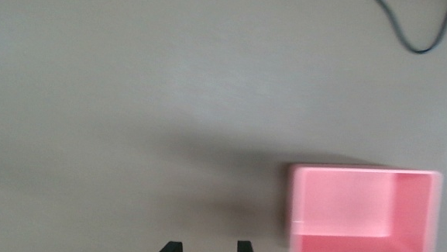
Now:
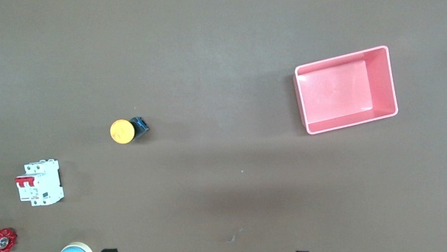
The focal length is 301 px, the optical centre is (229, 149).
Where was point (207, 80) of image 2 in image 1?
[171, 136]
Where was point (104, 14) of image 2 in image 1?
[50, 3]
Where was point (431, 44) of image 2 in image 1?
out of view
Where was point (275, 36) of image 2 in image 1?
[282, 104]
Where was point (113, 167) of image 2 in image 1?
[8, 218]
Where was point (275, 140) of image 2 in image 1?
hidden
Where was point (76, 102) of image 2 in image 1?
out of view
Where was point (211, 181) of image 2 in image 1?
out of view
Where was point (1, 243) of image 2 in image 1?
out of view
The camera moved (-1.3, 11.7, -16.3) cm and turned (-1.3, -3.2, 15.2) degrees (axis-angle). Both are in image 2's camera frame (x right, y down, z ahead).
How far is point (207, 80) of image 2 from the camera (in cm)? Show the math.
Same point in image 1: (171, 136)
Lens distortion: small
With the camera's turn undone = (171, 136) rotated by (1.3, 3.2, -15.2) degrees = (186, 143)
Parallax in y = 143 - 80 = 63 px
Pixels from centre = 143 - 149 = -6 px
Depth = (focal length × move down - pixels from centre × move ahead) / parallax = (301 × 11.7 - (-6) × (-16.3)) / 63 = (3521.7 - 97.8) / 63 = 3423.9 / 63 = 54.3 cm
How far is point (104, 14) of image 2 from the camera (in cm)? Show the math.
Same point in image 1: (50, 3)
Lens distortion: small
With the camera's turn undone = (50, 3) rotated by (1.3, 3.2, -15.2) degrees = (39, 49)
Parallax in x = 39 - 104 = -65 px
Pixels from centre = 39 - 229 = -190 px
Depth = (focal length × move right - pixels from centre × move ahead) / parallax = (301 × (-1.3) - (-190) × (-16.3)) / (-65) = (-391.3 - 3097) / (-65) = -3488.3 / (-65) = 53.7 cm
